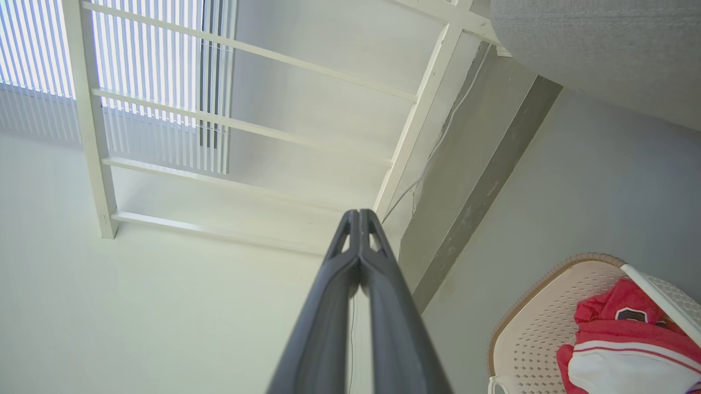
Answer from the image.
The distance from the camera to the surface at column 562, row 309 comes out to 39 centimeters.
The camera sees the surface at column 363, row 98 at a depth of 91 centimeters.
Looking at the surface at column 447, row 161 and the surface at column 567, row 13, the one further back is the surface at column 447, row 161.
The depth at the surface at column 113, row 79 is 71 centimeters.
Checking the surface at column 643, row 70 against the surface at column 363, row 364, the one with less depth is the surface at column 643, row 70.
